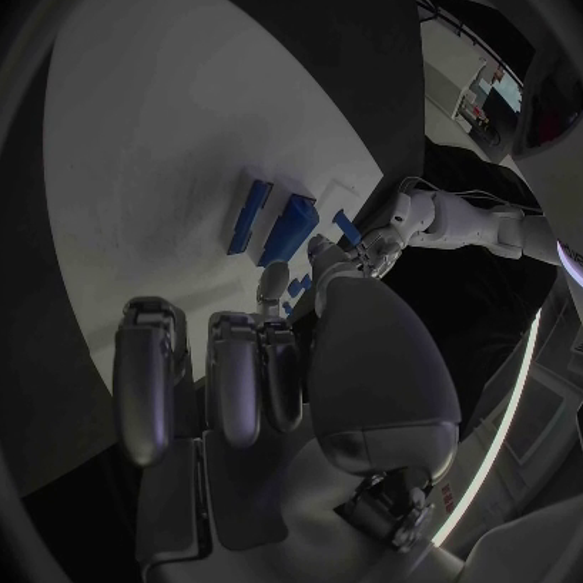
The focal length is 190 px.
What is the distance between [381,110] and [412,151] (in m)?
0.241

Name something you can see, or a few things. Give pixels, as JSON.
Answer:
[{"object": "lit monitor", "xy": [502, 91]}]

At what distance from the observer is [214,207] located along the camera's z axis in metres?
0.122

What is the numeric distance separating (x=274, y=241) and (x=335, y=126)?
0.333 feet

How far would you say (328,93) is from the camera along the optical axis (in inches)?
4.53

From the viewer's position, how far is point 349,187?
0.244 meters

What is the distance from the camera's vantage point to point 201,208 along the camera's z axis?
11.5cm

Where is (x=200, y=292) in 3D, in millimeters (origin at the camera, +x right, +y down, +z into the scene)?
(-88, 1, 173)

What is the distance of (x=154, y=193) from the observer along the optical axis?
3.29 inches

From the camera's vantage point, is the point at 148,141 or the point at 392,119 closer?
the point at 148,141

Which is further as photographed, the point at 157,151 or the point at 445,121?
the point at 445,121

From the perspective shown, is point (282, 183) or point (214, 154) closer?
point (214, 154)

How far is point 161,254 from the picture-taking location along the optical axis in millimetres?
112

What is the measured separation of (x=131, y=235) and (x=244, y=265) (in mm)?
120

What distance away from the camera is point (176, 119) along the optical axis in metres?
0.068

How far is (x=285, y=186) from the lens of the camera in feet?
0.452

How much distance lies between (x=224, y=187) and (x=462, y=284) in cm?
125.6

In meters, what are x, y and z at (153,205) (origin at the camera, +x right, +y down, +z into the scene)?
(-0.077, -0.038, 0.087)
